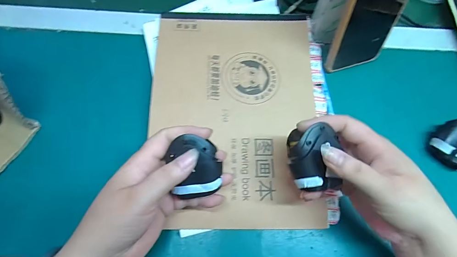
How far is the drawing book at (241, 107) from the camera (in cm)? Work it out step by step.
Endpoints: (237, 14), (237, 229)
Real size ≈ 27.1 cm
Size in the image = 229 - 14 = 215 px
Focal length ≈ 280 px
Distance = focal length * real size / size in the image = 280 * 27.1 / 215 = 35.3 cm
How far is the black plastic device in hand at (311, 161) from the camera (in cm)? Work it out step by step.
Endpoints: (316, 122), (316, 191)
Real size ≈ 6.2 cm
Size in the image = 191 - 122 = 69 px
Distance = focal length * real size / size in the image = 280 * 6.2 / 69 = 25.2 cm
